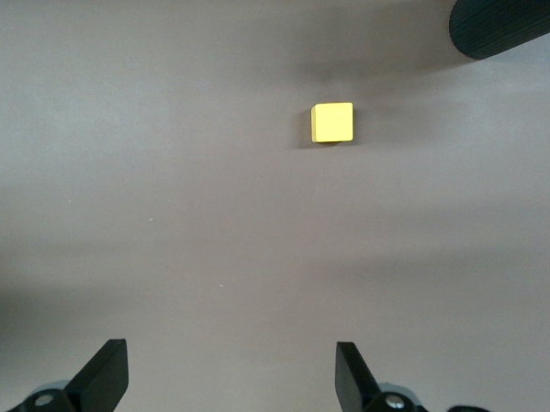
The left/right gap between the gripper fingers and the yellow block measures 11.2cm to the right.
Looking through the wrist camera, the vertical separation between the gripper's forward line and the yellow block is 15.9cm up.
